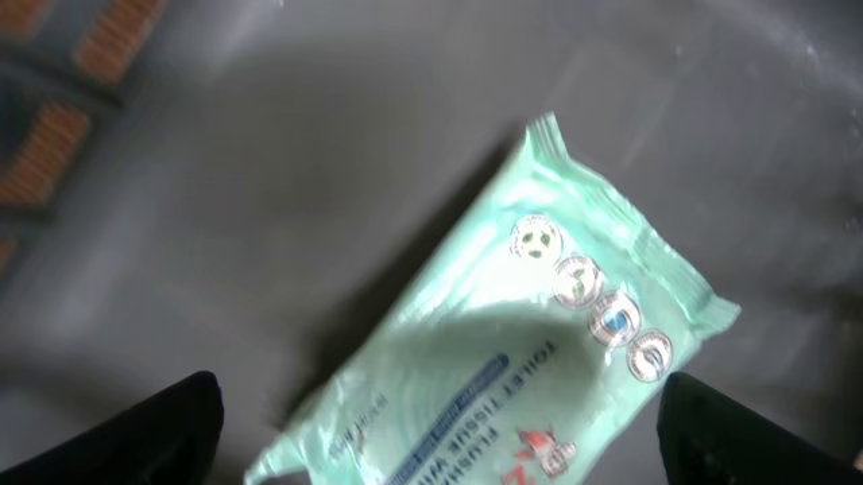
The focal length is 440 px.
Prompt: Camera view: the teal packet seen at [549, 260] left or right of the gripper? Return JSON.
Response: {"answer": "right"}

